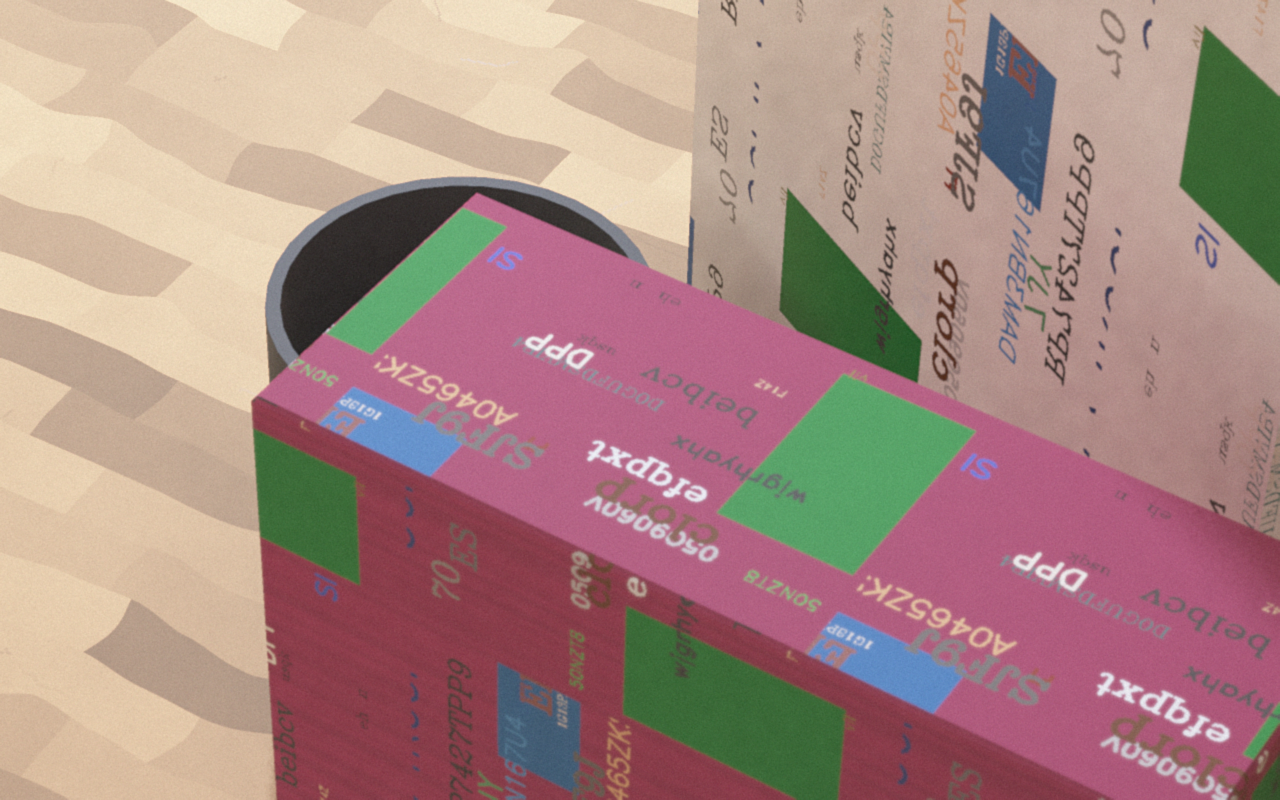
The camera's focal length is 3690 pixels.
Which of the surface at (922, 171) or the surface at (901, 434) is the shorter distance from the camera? The surface at (901, 434).
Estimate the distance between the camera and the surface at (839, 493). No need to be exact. 54 cm.
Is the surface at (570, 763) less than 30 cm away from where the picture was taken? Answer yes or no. No.
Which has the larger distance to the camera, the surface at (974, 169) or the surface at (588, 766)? The surface at (974, 169).
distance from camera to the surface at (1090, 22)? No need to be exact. 61 cm.
